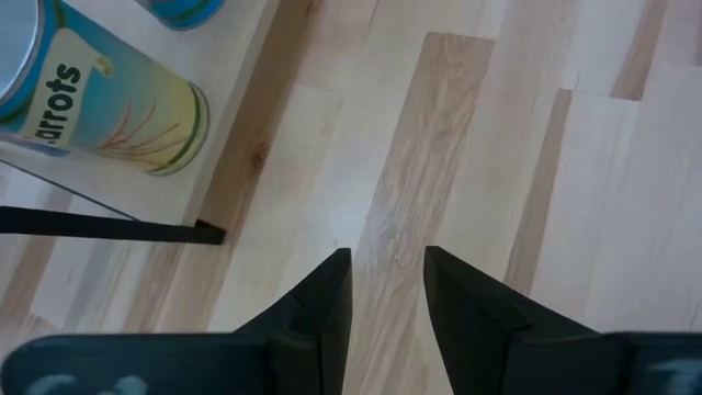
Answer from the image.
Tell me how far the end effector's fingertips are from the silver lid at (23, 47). 16.0 centimetres
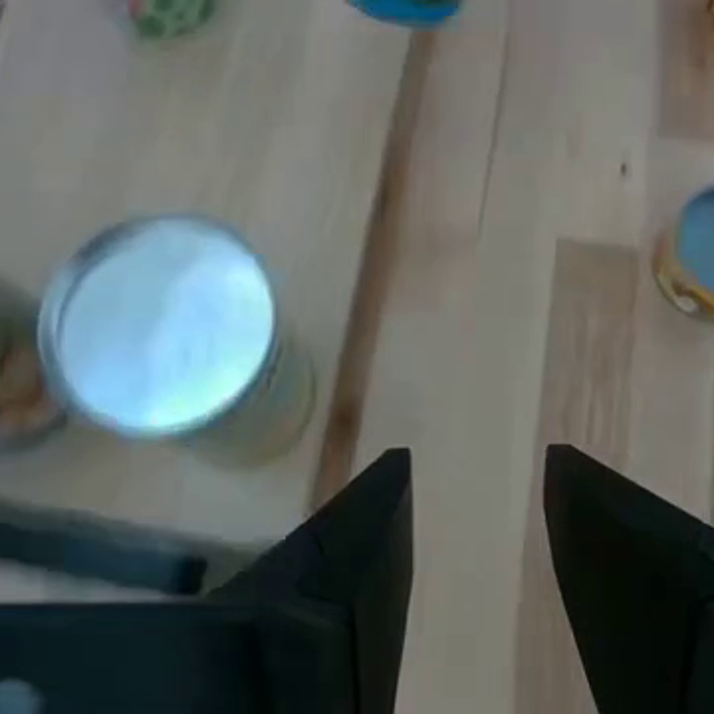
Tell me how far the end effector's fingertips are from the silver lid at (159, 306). 12.2 centimetres
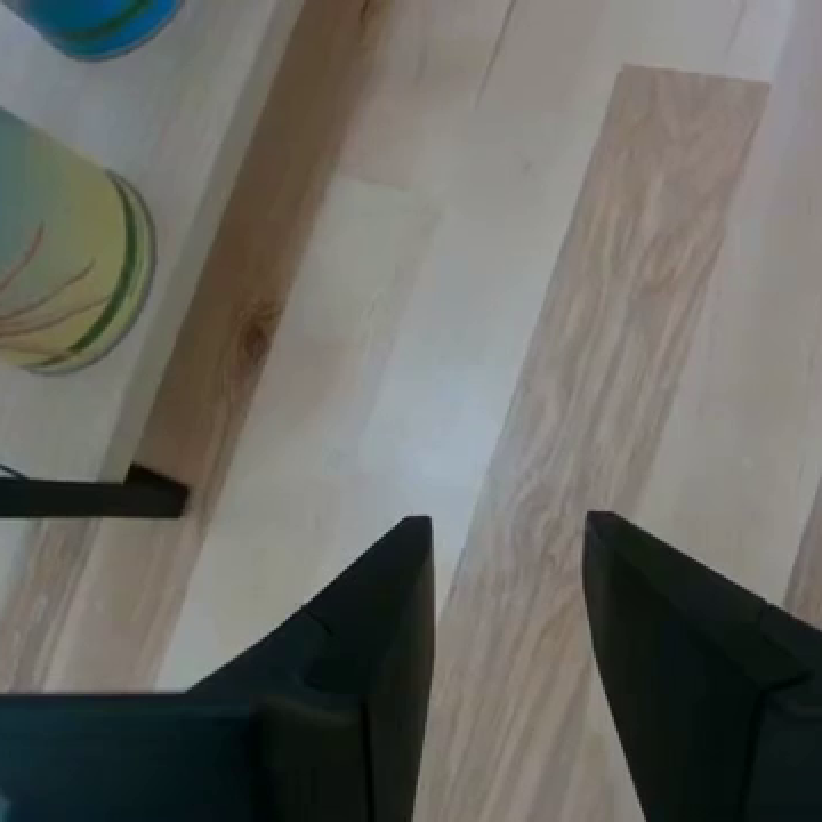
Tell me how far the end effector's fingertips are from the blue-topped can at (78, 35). 22.0 centimetres
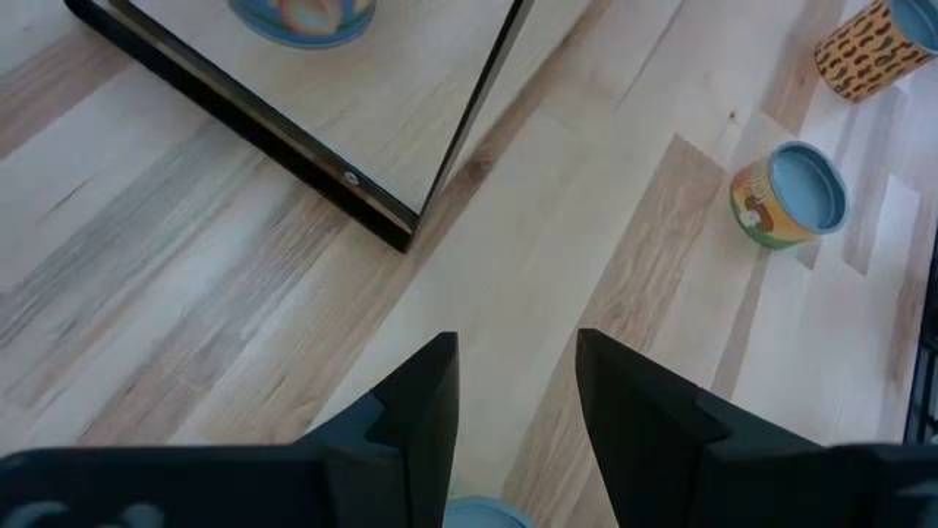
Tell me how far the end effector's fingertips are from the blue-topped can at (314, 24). 18.8 centimetres
